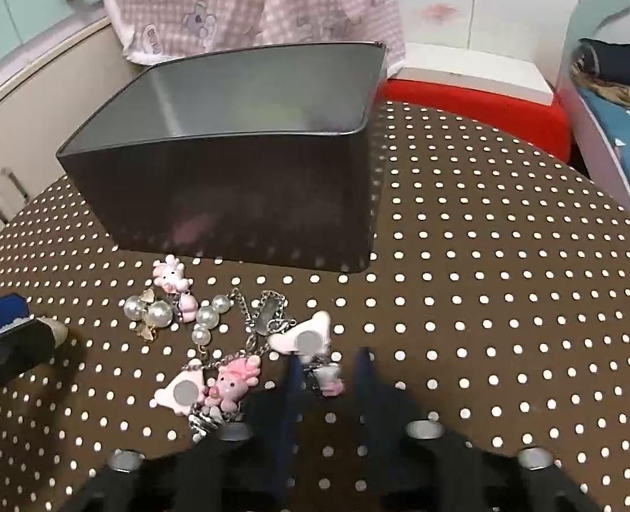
Q: For this image, determine the depth of the point at (158,301).
A: 15.6 cm B: 8.1 cm C: 29.9 cm D: 4.3 cm
A: A: 15.6 cm
Q: does the point at (277,360) sit closer to the lens than the point at (373,47) does
A: Yes B: No
A: A: Yes
Q: Please tell me the depth of the point at (344,277) as seen from the camera.
A: 15.4 cm B: 8.7 cm
A: A: 15.4 cm
Q: Camera distance of the point at (136,31)?
A: 15.2 cm B: 66.6 cm C: 31.8 cm
A: B: 66.6 cm
